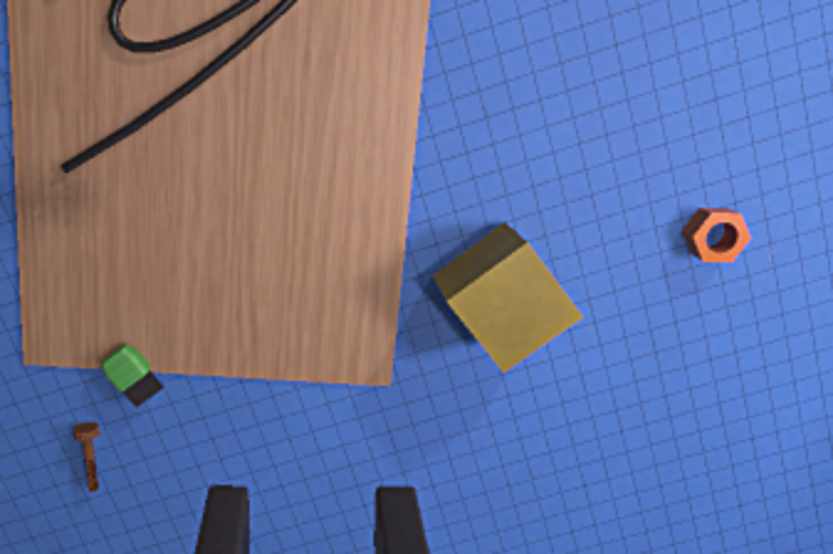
Query: How far is the block beyond where the jaws currently end, along the gripper axis?
1. 83 centimeters 2. 12 centimeters 3. 44 centimeters 4. 23 centimeters
Result: 4. 23 centimeters
Query: State the lateral offset of the bolt with respect to the gripper tips.
1. right 13 centimeters 2. left 13 centimeters
Result: 2. left 13 centimeters
Query: distance from fingertips to the nut located at (727, 241)?
1. 35 centimeters 2. 24 centimeters 3. 16 centimeters
Result: 1. 35 centimeters
Query: On which side, left or right, of the fingers is the plug?
1. left 2. right
Result: 1. left
Query: distance from camera to the plug?
1. 74 centimeters 2. 41 centimeters
Result: 2. 41 centimeters
Query: Give the horizontal offset in the image from the fingertips to the block.
1. left 9 centimeters 2. right 9 centimeters
Result: 2. right 9 centimeters
Query: Can you see if point (70, 43) is left of the fingertips?
1. Yes 2. No
Result: 1. Yes
Query: I need to know whether point (349, 124) is less than 10 centimeters from the hand's fingertips.
1. Yes 2. No
Result: 2. No
